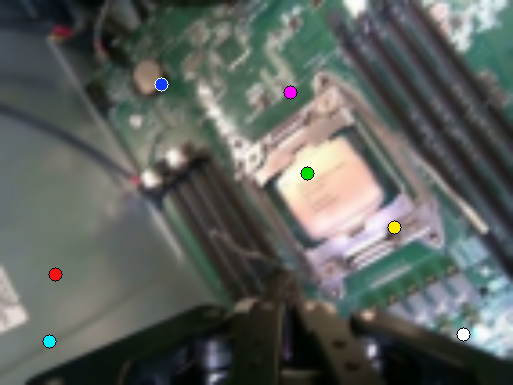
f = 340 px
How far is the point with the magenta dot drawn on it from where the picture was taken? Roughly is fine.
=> It's roughly 18 cm from the lens.
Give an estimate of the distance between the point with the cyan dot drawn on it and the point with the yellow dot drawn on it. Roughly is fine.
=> My estimate is 15 cm.
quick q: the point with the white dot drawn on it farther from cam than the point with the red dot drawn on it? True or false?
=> True
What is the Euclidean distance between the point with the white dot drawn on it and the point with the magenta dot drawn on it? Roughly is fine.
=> approx 15 cm
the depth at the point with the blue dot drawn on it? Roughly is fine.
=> Estimated at 20 cm.
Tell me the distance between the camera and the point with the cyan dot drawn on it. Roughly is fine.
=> Somewhere near 12 cm.
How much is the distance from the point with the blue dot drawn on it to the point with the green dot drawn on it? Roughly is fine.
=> That's roughly 10 cm.
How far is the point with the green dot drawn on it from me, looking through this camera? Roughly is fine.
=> Roughly 17 cm from the viewpoint.
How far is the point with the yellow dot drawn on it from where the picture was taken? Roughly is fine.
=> It's roughly 16 cm from the lens.
